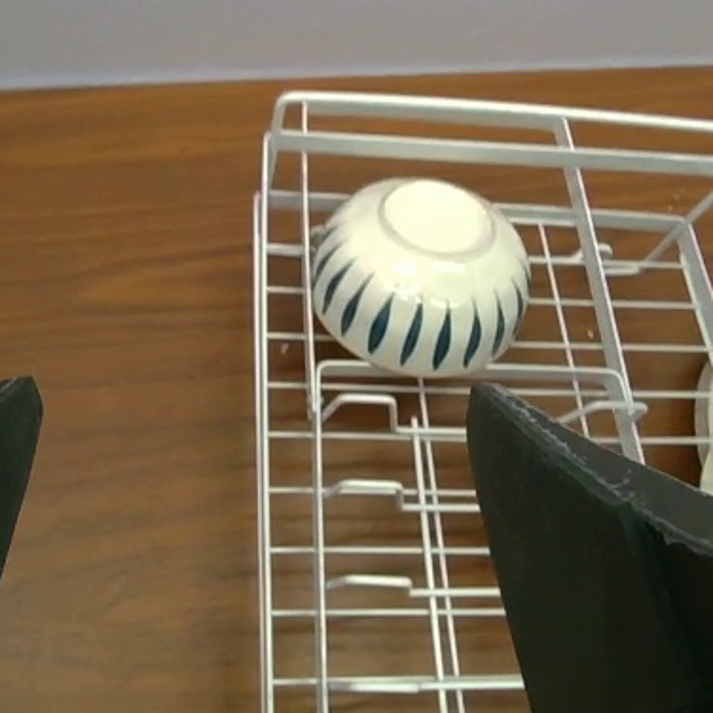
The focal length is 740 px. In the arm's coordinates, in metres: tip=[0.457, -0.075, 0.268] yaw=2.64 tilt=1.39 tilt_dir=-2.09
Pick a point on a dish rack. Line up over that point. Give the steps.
Dish rack: at (382, 626)
Going straight down, the gripper lands at: (222, 590)
Gap right in the image ≈ 0.078 m
Gap up in the image ≈ -0.016 m
Image right, in the arm's axes = (cos(yaw), sin(yaw)) = (cos(2.64), sin(2.64)) = (-0.877, 0.481)
Image up, in the arm's axes = (-sin(yaw), cos(yaw)) = (-0.481, -0.877)
Move = gap right * image right + gap up * image up = 0.078 * (-0.877, 0.481) + (-0.016) * (-0.481, -0.877) = (-0.061, 0.052) m
New position = tip + move = (0.457, -0.075) + (-0.061, 0.052) = (0.396, -0.023) m
Distance to move = sqrt((-0.061)^2 + 0.052^2) = 0.080 m
Lined up before moving (within 0.02 m)? 0.080 >= 0.02, so no
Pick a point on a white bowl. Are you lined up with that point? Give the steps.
White bowl: at (420, 266)
Going straight down, the gripper lands at: (222, 590)
Gap right in the image ≈ 0.081 m
Gap up in the image ≈ 0.122 m
Image right, in the arm's axes = (cos(yaw), sin(yaw)) = (cos(2.64), sin(2.64)) = (-0.877, 0.481)
Image up, in the arm's axes = (-sin(yaw), cos(yaw)) = (-0.481, -0.877)
Move = gap right * image right + gap up * image up = 0.081 * (-0.877, 0.481) + 0.122 * (-0.481, -0.877) = (-0.130, -0.068) m
New position = tip + move = (0.457, -0.075) + (-0.130, -0.068) = (0.327, -0.143) m
Distance to move = sqrt((-0.130)^2 + (-0.068)^2) = 0.147 m
Lined up (within 0.02 m)? 0.147 >= 0.02, so no
